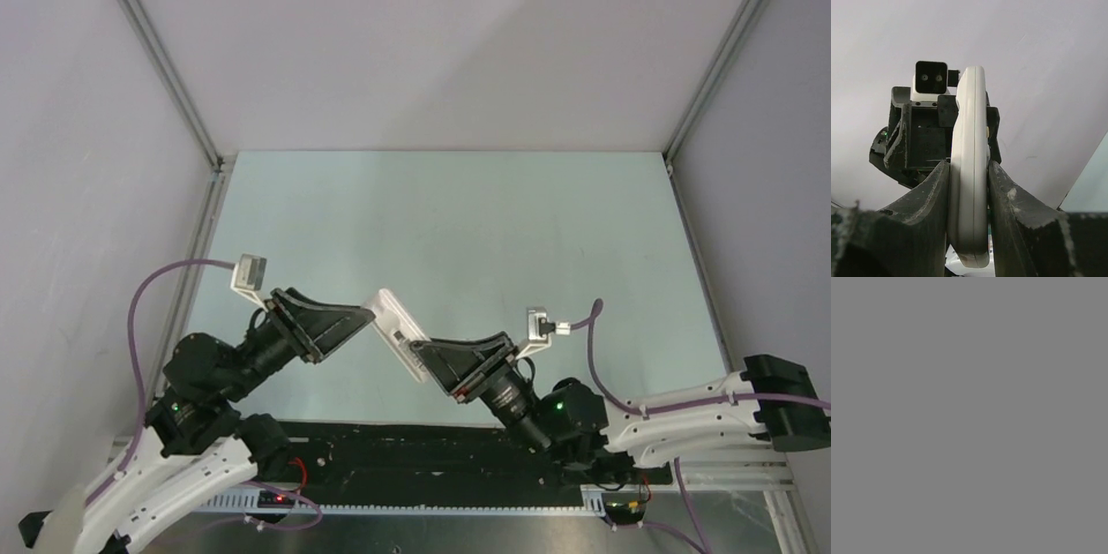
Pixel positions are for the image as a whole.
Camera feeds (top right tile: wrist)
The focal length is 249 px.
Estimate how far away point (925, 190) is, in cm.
9.7
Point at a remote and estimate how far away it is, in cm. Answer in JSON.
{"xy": [969, 145], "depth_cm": 13.6}
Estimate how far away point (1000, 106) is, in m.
0.721
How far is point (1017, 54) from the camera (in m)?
0.715
